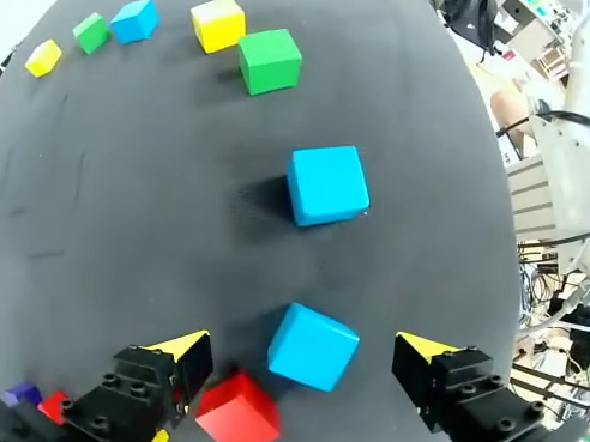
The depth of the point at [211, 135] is 137mm.
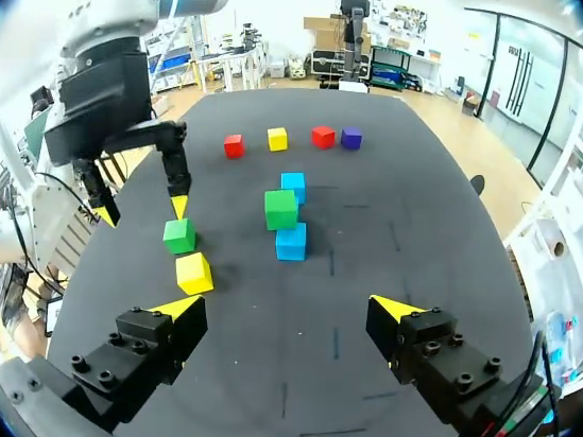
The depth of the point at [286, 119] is 479mm.
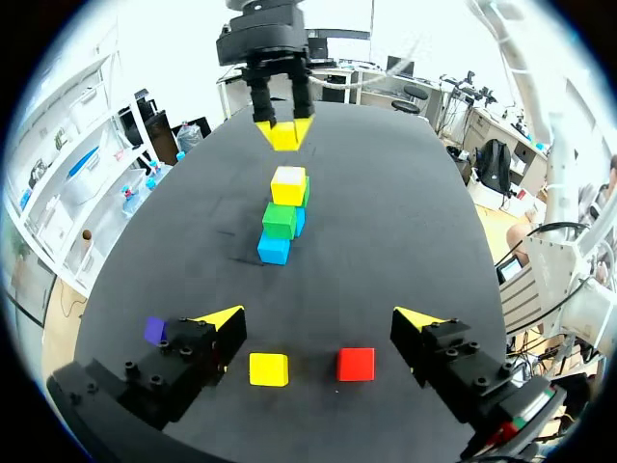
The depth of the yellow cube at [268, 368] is 142mm.
